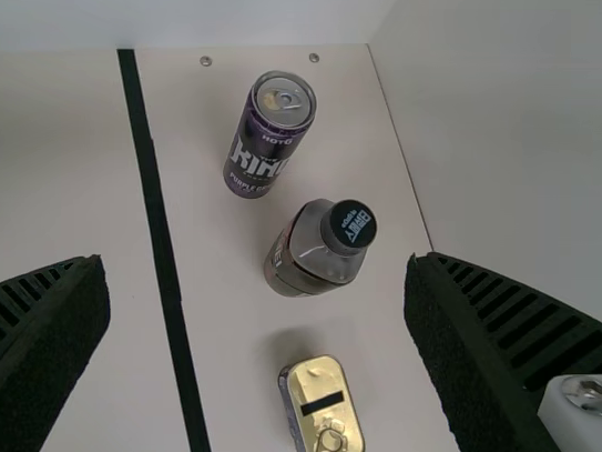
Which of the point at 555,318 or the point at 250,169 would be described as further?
the point at 250,169

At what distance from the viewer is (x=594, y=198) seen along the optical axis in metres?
0.356

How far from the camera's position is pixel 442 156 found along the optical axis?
0.506m

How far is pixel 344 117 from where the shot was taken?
55.7cm

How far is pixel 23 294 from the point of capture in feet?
0.293

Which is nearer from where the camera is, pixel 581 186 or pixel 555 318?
pixel 555 318

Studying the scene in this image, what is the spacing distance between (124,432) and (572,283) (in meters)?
0.418

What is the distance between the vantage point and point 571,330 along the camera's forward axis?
0.258 feet

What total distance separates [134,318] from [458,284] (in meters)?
0.377

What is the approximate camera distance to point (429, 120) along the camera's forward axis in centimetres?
51.9

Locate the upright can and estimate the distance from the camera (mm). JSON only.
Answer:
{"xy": [267, 139], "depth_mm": 361}

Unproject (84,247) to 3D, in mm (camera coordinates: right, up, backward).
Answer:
(-211, -20, -416)

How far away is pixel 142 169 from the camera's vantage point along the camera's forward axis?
0.457 m

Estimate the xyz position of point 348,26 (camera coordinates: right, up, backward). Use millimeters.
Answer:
(60, 254, -562)

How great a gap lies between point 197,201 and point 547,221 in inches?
13.40

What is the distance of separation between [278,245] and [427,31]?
1.008 feet

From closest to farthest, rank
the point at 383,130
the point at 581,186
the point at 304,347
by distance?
1. the point at 581,186
2. the point at 304,347
3. the point at 383,130

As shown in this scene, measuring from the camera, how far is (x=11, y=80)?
1.454 feet
